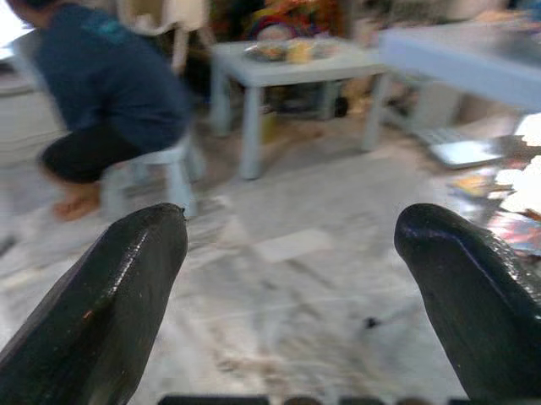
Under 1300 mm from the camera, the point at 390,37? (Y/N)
Y
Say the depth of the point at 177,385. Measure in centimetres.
83.2 cm.
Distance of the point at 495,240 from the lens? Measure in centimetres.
7.5 cm from the camera.
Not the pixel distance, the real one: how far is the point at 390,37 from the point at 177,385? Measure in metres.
About 0.865 m apart.
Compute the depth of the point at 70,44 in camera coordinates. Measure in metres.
It's roughly 0.902 m from the lens.
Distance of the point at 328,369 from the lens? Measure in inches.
The camera is 34.4 in from the point at 328,369.
